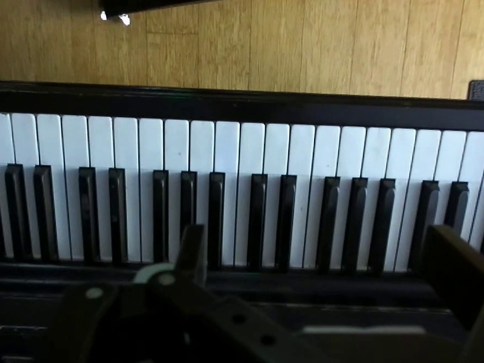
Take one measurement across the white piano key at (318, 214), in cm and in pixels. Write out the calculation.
Real span ≈ 14.4 cm
Edge pixels: (313, 268), (328, 126)
Span in pixels = sqrt((328 - 313)^2 + (268 - 126)^2) = 143 px
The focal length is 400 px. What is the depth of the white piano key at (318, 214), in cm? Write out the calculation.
Distance = focal length * real span / span in pixels = 400 * 14.4 / 143 = 40.3 cm
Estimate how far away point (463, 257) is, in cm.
13.1
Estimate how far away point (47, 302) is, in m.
0.340
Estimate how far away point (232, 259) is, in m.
0.411
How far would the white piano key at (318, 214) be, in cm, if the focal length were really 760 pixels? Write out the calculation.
Distance = focal length * real span / span in pixels = 760 * 14.4 / 143 = 76.5 cm
